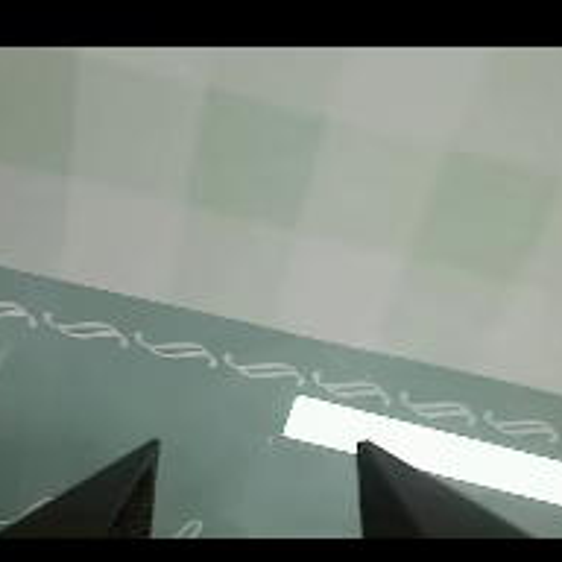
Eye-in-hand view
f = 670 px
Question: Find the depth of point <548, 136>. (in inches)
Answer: Looks like 9.0 inches.

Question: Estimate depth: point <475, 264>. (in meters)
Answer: Around 0.248 meters.

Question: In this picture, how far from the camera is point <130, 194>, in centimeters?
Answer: 23.6 centimeters, roughly.

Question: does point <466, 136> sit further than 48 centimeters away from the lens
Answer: No

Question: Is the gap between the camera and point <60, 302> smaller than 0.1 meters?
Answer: No

